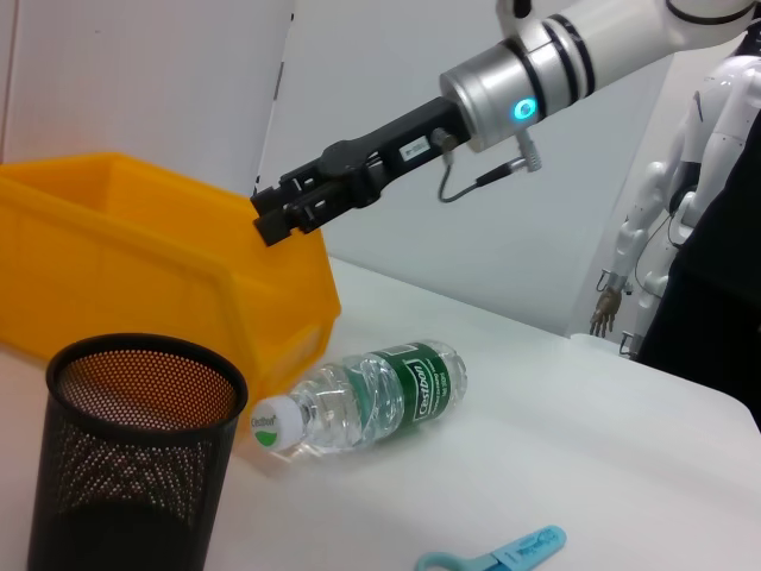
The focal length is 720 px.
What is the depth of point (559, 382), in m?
0.695
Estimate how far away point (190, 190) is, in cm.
56.1
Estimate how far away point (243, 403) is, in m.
0.311
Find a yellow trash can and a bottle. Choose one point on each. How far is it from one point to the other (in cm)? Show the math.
Yellow trash can: at (117, 244), depth ≈ 44.0 cm
Bottle: at (352, 403), depth ≈ 46.2 cm
Gap across the image ≈ 17.3 cm
Depth gap = 46.2 - 44.0 = 2.2 cm
Distance = √(gap across the image² + depth gap²) = √(17.3² + 2.2²) = 17.4 cm
